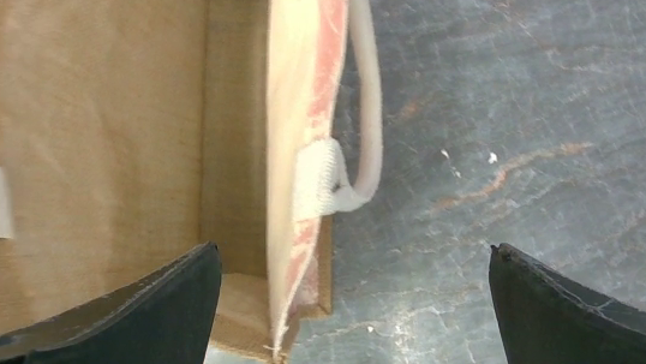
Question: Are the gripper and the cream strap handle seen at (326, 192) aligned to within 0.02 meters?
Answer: no

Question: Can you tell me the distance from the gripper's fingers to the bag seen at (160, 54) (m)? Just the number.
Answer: 0.32

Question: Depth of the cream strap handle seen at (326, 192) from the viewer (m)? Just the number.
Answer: 0.22

